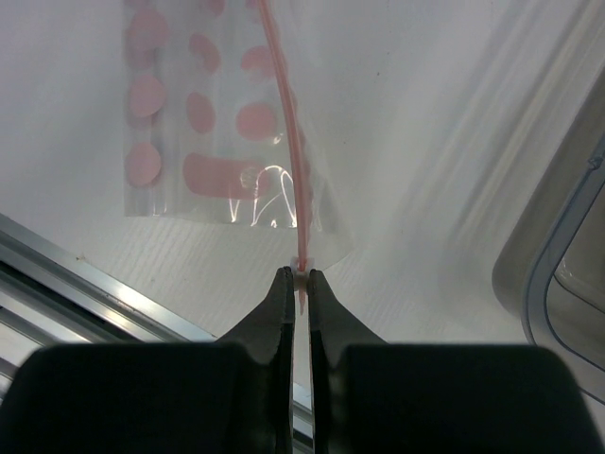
| Euclidean pixel [498, 171]–pixel [332, 50] (cm) | 14.6 |
| pixel [398, 47] depth (cm) | 26.0 |
| pixel [498, 171] depth (cm) | 26.2 |
| pixel [313, 277] compared to pixel [292, 110], nearer | pixel [313, 277] |
